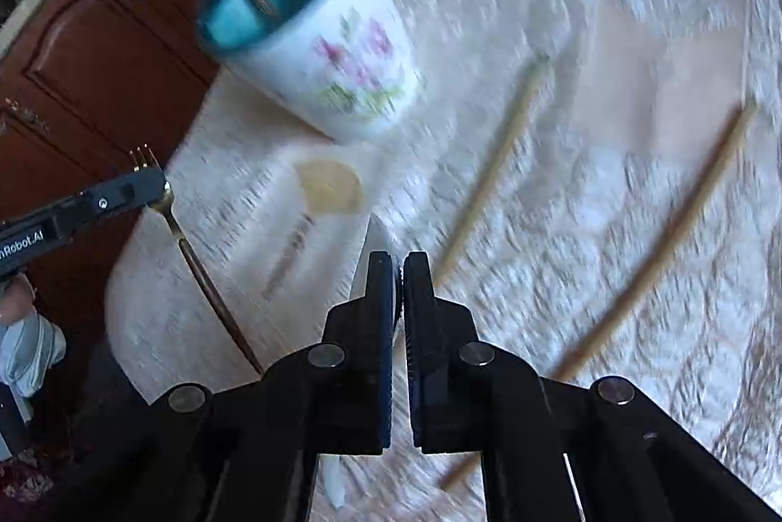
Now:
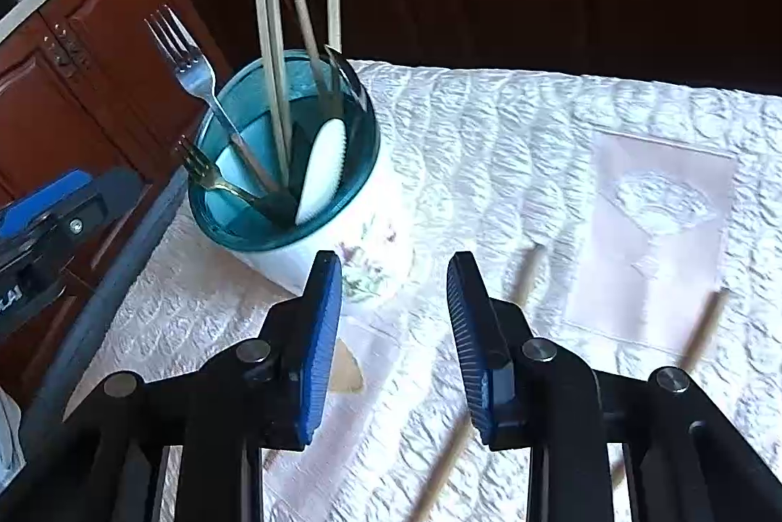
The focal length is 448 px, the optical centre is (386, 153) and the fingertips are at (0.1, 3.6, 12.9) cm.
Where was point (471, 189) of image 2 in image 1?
[476, 11]
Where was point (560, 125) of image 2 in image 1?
out of view
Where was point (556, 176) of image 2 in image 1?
out of view
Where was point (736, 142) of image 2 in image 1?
out of view
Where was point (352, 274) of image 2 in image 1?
[344, 84]
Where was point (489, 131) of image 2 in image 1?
out of view
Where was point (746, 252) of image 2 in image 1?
[773, 61]
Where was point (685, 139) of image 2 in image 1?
out of view
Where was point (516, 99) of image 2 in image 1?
out of view
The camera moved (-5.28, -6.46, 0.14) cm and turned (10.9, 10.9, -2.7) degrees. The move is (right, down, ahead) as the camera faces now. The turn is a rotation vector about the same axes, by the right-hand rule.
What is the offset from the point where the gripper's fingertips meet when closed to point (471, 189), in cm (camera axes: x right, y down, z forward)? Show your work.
Match in image 1: (476, 11)
Lens distortion: too large to triangulate
Depth ≈ 31.7 cm
Right of the camera = (x - centre x) * depth / focal length = (471 - 386) * 31.7 / 448 = 6.0 cm
Down from the camera = (y - centre y) * depth / focal length = (189 - 153) * 31.7 / 448 = 2.5 cm
From the fingertips = (right, down, depth) - fingertips = (6.0, 2.5, 31.7) - (0.1, 3.6, 12.9) = (5.9, -1.1, 18.8) cm
Between the fingers? no
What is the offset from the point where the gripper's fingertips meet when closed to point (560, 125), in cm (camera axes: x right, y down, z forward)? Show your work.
Match in image 1: out of view, so can't triangulate
Depth ≈ 28.8 cm
Right of the camera ≈ 11.8 cm
Down from the camera ≈ -1.9 cm
From the fingertips = (right, down, depth) - fingertips = (11.8, -1.9, 28.8) - (0.1, 3.6, 12.9) = (11.7, -5.5, 15.9) cm
Between the fingers? no
